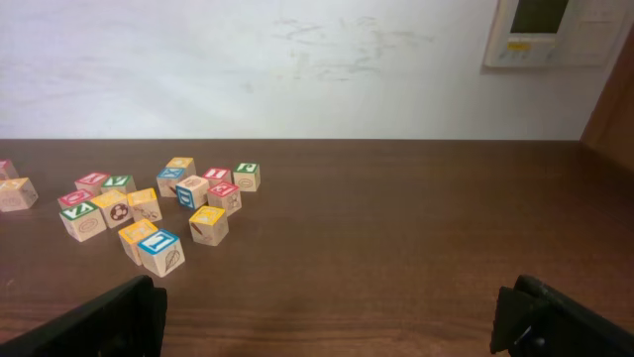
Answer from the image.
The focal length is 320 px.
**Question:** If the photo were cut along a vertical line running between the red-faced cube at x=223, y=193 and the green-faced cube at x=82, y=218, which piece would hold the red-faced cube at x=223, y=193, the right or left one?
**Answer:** right

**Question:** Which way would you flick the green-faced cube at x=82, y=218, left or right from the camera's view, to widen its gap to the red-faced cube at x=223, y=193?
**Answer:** left

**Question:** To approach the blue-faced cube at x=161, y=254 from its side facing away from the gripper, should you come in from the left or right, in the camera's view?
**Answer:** left

